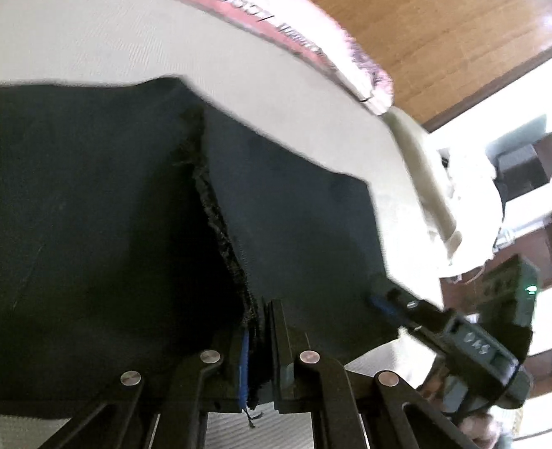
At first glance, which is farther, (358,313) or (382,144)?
(382,144)

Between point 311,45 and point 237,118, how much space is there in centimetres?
28.2

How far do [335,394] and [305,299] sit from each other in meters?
0.149

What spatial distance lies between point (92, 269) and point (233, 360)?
10.3cm

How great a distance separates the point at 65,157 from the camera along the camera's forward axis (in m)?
0.118

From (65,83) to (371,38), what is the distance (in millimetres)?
695

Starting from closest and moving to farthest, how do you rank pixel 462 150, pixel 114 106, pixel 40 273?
pixel 40 273 → pixel 114 106 → pixel 462 150

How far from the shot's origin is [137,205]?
146 millimetres

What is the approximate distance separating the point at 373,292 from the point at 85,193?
0.211 meters

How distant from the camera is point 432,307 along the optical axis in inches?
5.97

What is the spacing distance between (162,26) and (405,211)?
53.7cm

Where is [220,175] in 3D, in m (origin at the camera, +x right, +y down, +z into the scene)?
(-0.041, -0.037, 0.188)

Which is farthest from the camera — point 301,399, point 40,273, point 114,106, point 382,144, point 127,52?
point 382,144

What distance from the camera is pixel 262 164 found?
230mm

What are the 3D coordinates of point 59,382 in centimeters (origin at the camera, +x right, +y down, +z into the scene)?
(-11.4, 8.3, 7.9)

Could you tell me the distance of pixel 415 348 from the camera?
34.3 centimetres

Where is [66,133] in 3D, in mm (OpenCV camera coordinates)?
(-136, -63, 120)

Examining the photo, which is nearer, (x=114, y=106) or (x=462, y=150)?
(x=114, y=106)

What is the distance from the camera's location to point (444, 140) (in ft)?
3.032

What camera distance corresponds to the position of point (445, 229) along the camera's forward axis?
0.786m

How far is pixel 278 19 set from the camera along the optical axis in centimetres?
32.9

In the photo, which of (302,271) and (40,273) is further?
(302,271)

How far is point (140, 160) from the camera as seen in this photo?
0.152m
